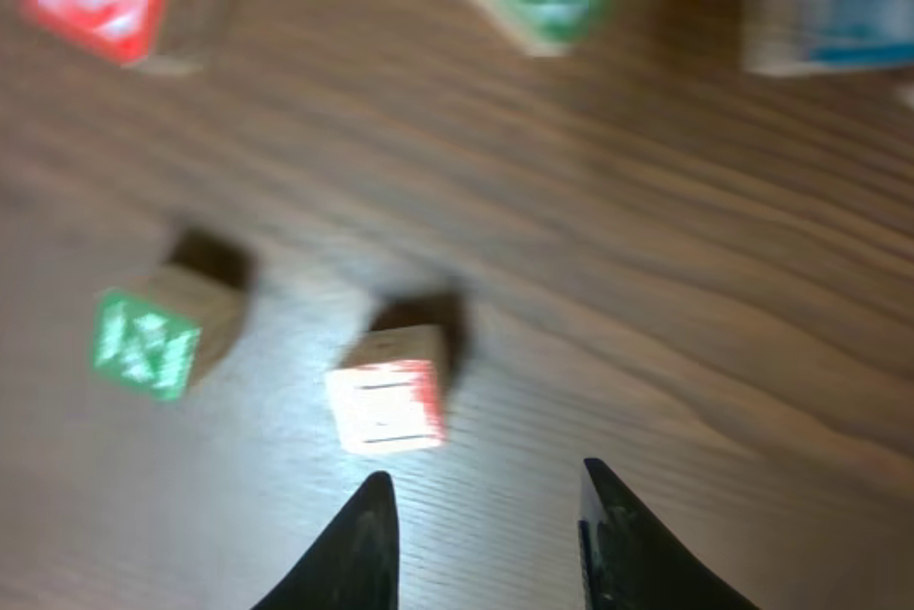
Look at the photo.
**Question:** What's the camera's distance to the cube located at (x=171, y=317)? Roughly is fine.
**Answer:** approx. 7 inches

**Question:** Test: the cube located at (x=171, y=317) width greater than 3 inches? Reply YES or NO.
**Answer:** NO

